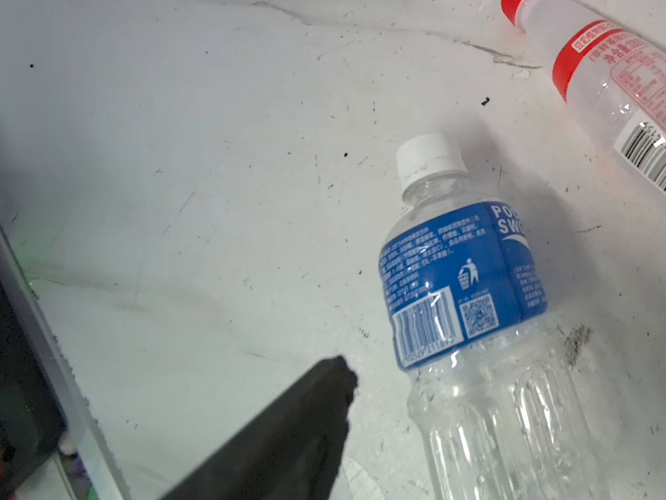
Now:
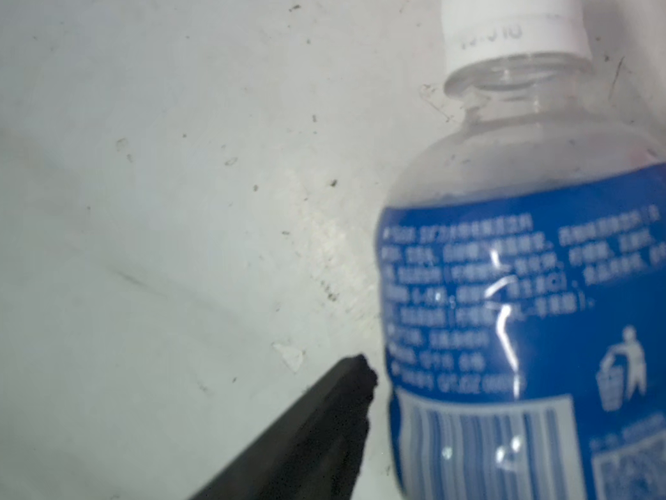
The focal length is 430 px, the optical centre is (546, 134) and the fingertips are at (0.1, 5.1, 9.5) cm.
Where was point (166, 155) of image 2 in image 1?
[270, 281]
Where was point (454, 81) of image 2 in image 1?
[405, 194]
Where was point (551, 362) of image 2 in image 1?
[440, 275]
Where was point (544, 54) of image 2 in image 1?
[438, 173]
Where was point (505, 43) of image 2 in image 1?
[421, 172]
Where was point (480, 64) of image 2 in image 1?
[413, 183]
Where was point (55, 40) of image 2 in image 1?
[209, 236]
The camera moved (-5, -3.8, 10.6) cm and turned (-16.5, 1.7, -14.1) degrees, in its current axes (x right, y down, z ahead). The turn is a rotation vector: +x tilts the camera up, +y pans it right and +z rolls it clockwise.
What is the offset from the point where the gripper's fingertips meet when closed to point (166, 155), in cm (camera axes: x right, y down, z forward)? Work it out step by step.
Same point in image 1: (270, 281)
Lens distortion: small
Corrected for the turn = (270, 281) rotated by (16.5, -1.7, 14.1) degrees = (249, 84)
Disparity in x = 249 − 166 = 83 px
Pixels from centre = 249 − 546 = -297 px
Depth = (focal length × move right − pixels from centre × move ahead) / disparity = (430 × (-5) − (-297) × 10.6) / 83 = (-2150 − (-3148.2)) / 83 = 998.2 / 83 = 12.0 cm
Right of the camera = (x − centre x) × depth / focal length = (166 − 546) × 12.0 / 430 = -10.6 cm
Down from the camera = (y − centre y) × depth / focal length = (155 − 134) × 12.0 / 430 = 0.6 cm
Offset = (right, down, depth) − fingertips = (-10.6, 0.6, 12.0) − (0.1, 5.1, 9.5) = (-10.7, -4.5, 2.5) cm
Between the fingers? no
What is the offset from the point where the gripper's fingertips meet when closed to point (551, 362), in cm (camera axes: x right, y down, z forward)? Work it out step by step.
Same point in image 1: (440, 275)
Lens distortion: small
Corrected for the turn = (440, 275) rotated by (16.5, -1.7, 14.1) degrees = (416, 118)
Disparity in y = 118 − 362 = -244 px
Pixels from centre = 118 − 134 = -16 px
Depth = (focal length × move down − pixels from centre × move ahead) / disparity = (430 × (-3.8) − (-16) × 10.6) / (-244) = (-1634 − (-169.6)) / (-244) = -1464.4 / (-244) = 6.0 cm
Right of the camera ≈ 0.1 cm
Down from the camera ≈ 3.0 cm
Offset = (right, down, depth) − fingertips = (0.1, 3.0, 6.0) − (0.1, 5.1, 9.5) = (0.0, -2.1, -3.5) cm
Between the fingers? no
